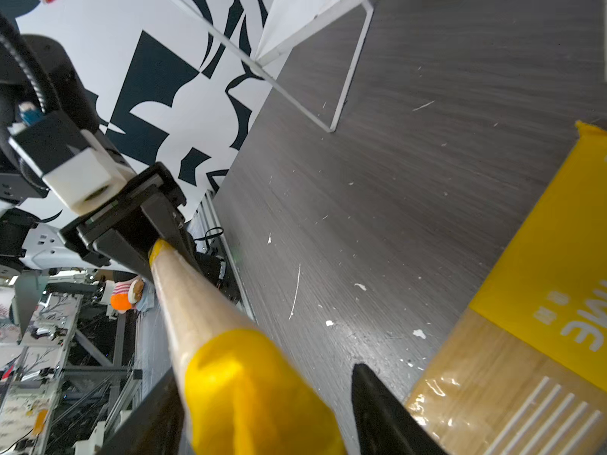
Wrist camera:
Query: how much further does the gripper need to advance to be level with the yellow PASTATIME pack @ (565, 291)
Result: 6.5 cm
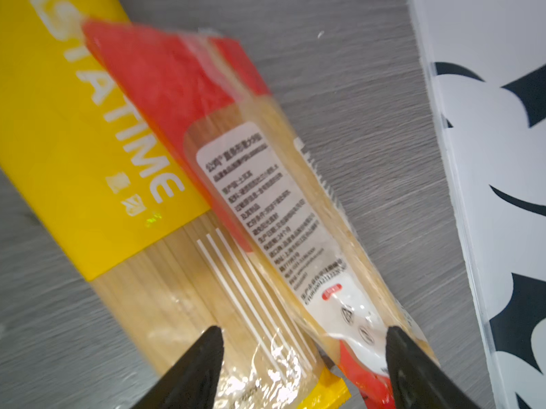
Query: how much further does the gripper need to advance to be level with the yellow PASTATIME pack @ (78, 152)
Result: 5.1 cm
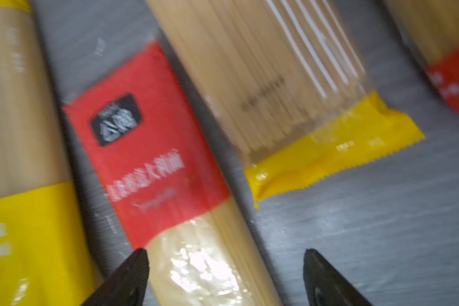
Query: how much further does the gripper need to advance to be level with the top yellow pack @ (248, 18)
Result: 6.1 cm
